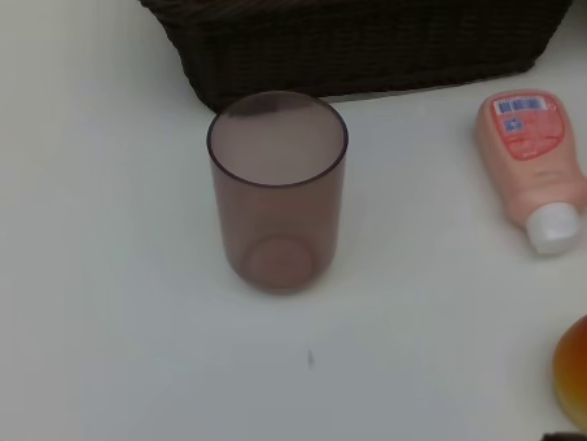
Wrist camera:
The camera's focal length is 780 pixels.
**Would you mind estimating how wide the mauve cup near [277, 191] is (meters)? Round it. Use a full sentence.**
The mauve cup near [277, 191] is approximately 0.06 meters in width.

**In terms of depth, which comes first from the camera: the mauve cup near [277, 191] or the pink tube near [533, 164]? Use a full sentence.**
Of the pink tube near [533, 164] and the mauve cup near [277, 191], the one nearer the lens is the mauve cup.

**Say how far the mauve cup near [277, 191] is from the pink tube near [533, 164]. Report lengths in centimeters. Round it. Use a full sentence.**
The estimated distance from the pink tube near [533, 164] to the mauve cup near [277, 191] is 17 centimeters.

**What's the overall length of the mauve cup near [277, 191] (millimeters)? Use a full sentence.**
The actual length of the mauve cup near [277, 191] is close to 107 millimeters.

